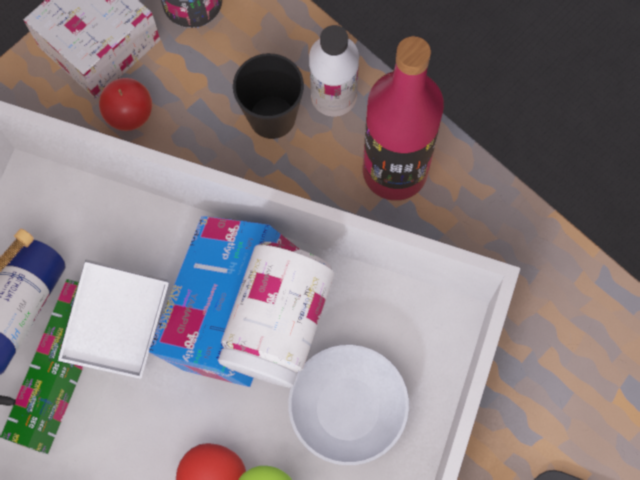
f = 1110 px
<question>Work out how far the tray at [113, 319] is from the bottle at [334, 72].</question>
<answer>approximately 14.0 inches</answer>
<question>Depth reading at the tray at [113, 319]?</question>
<answer>approximately 46.1 inches</answer>
<question>Would you say pixel [440, 297] lies more than 20 inches from where the camera is? Answer yes or no.</question>
<answer>yes</answer>
<question>Is pixel [479, 6] nearer the camera than the box at [45, 384] is? Answer yes or no.</question>
<answer>no</answer>
<question>The bottle at [334, 72]: less than 80 inches from camera? Answer yes or no.</question>
<answer>yes</answer>
<question>Guess how far pixel [561, 371] is from the lens.</question>
<answer>approximately 47.7 inches</answer>
<question>the depth at pixel [360, 235]?</question>
<answer>approximately 45.5 inches</answer>
